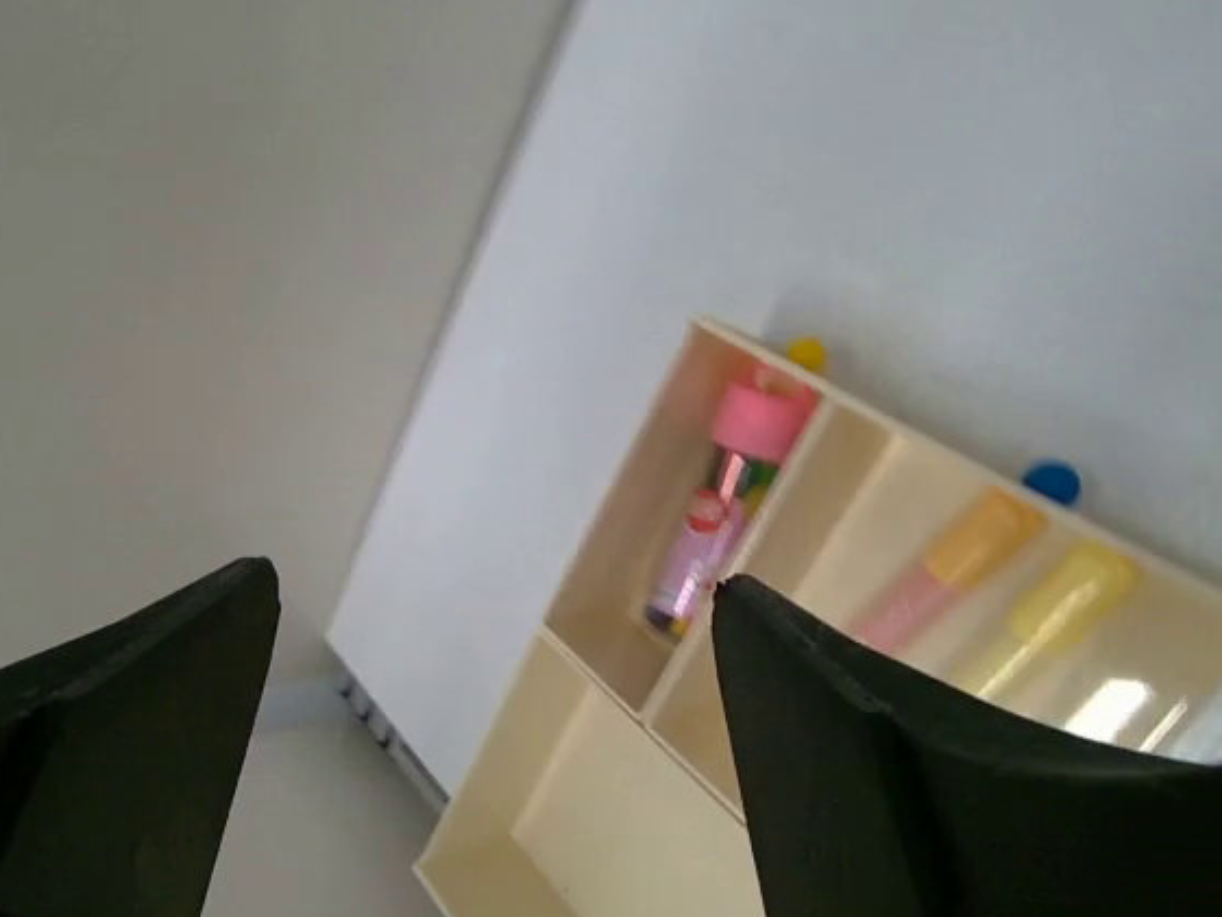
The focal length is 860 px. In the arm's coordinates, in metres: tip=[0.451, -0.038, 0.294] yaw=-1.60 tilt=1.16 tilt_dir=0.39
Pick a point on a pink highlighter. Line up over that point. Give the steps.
Pink highlighter: at (992, 530)
Going straight down, the gripper lands at: (979, 590)
Error right in the picture: about 0.009 m
Error up in the picture: about 0.023 m
Picture right, in the arm's axes = (cos(yaw), sin(yaw)) = (cos(-1.60), sin(-1.60)) = (-0.029, -1.000)
Picture up, in the arm's axes = (-sin(yaw), cos(yaw)) = (1.000, -0.029)
Move = error right * picture right + error up * picture up = 0.009 * (-0.029, -1.000) + 0.023 * (1.000, -0.029) = (0.023, -0.010) m
Goal = tip + move = (0.451, -0.038) + (0.023, -0.010) = (0.474, -0.048) m
Distance to move = sqrt(0.023^2 + (-0.010)^2) = 0.025 m
Lined up before the move (within 0.02 m)? 0.025 >= 0.02, so no
